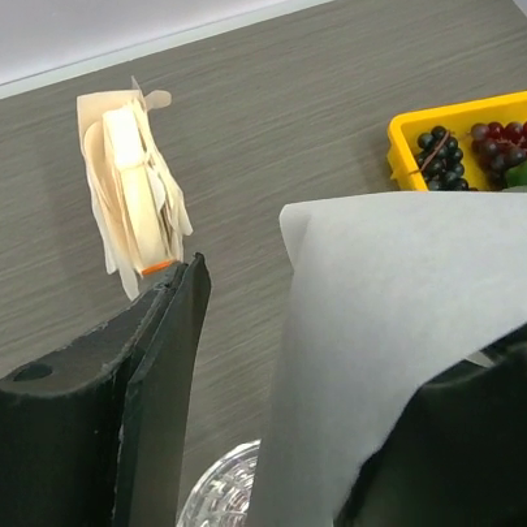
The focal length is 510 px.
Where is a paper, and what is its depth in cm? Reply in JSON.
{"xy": [139, 214], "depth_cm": 45.7}
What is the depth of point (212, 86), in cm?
62.0
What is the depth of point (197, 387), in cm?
47.6
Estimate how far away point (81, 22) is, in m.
0.586
